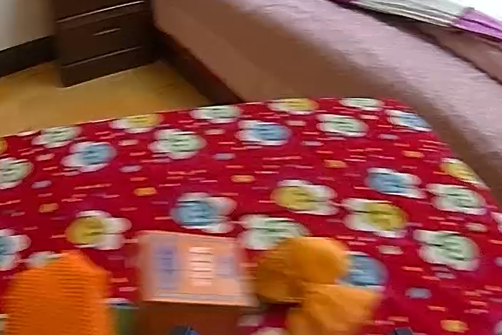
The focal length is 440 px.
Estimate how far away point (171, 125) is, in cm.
36.5
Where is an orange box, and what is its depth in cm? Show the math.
Location: (190, 278)
Edges: (138, 292), (252, 292)
Apparent span = 252 − 138 = 114 px
Actual span ≈ 5.1 cm
Distance from the camera = focal length × actual span / apparent span = 440 × 5.1 / 114 = 19.7 cm
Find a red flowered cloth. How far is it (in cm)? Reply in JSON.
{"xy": [11, 204], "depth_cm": 27.7}
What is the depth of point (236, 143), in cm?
35.3
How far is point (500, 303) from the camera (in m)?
0.254
